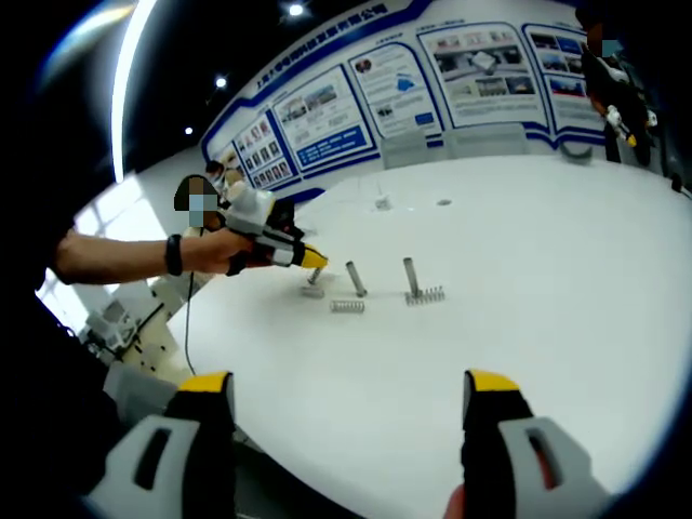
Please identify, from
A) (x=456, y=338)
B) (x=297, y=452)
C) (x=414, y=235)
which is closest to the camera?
(x=297, y=452)

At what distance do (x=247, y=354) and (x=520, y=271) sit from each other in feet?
1.387

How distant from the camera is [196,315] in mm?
507

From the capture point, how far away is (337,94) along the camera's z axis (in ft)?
6.221

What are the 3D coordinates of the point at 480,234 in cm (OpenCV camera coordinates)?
(23.4, -6.0, 35.6)

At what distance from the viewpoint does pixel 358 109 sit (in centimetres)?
193.4

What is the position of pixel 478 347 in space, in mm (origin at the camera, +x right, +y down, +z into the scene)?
(132, 82, 196)

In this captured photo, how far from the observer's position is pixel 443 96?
1469mm

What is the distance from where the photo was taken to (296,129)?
2.392 metres

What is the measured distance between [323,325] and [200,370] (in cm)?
24.9

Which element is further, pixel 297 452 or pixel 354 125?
pixel 354 125

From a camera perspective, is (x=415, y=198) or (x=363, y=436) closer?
(x=363, y=436)

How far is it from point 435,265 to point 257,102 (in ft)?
10.892

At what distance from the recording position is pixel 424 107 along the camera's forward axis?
163.1 cm

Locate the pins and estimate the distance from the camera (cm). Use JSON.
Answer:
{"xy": [355, 278], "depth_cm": 32.5}

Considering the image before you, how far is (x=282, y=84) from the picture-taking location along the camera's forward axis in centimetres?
202.7

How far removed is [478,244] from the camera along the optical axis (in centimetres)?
33.4

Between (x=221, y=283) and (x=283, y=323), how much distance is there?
403 mm
